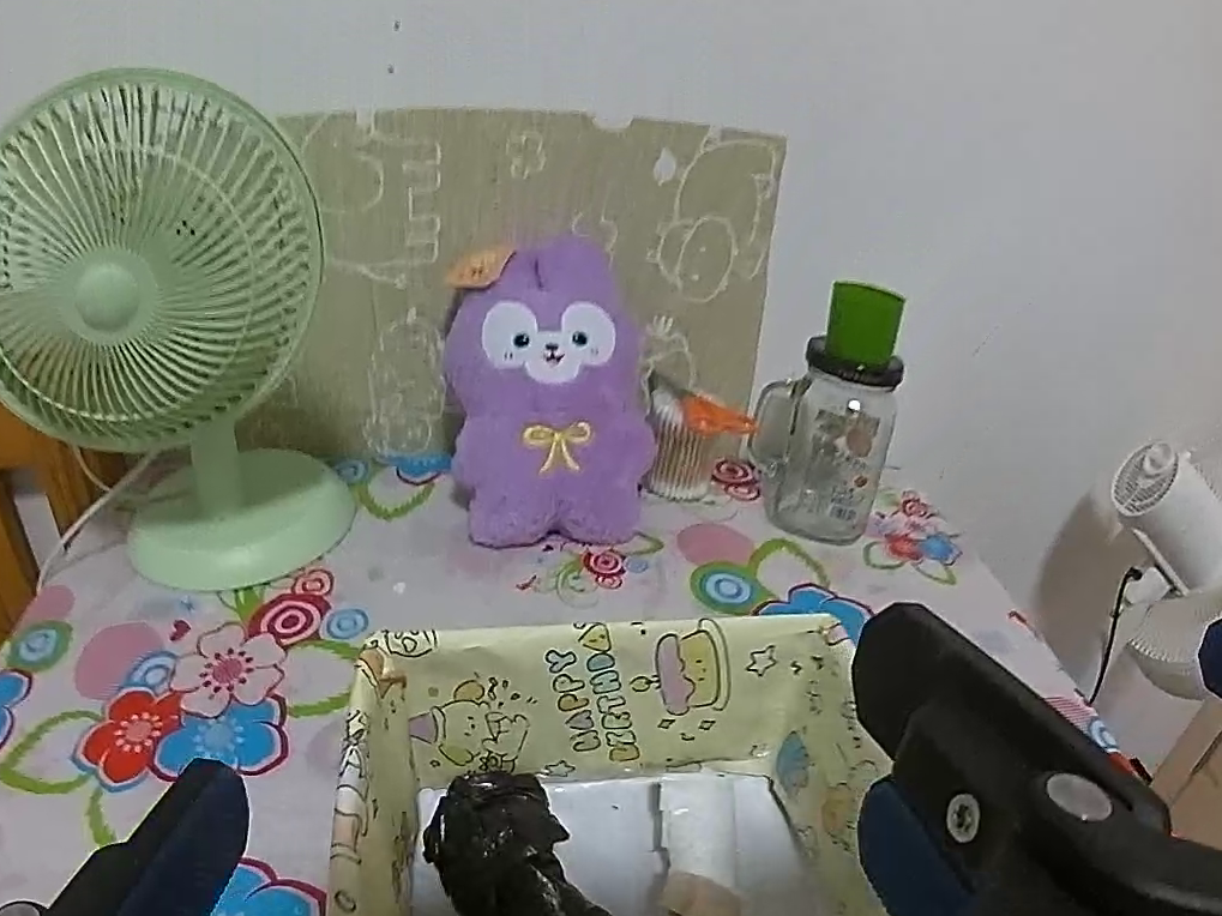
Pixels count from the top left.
Operator: Suppose this photo were printed on window glass so it reads correctly from indoors. Seen from indoors, is the purple plush rabbit @ (543, 354) to the left or right of the green fan @ (137, 229)?
Robot: right
Operator: Which of the two gets the smaller horizontal pixel coordinate, the green lid @ (864, 315) or the green fan @ (137, 229)?
Robot: the green fan
Operator: Imagine a barrier running down the right edge of the frame. Which would be nearer to it sideways, the purple plush rabbit @ (543, 354) or the green lid @ (864, 315)?
Robot: the green lid
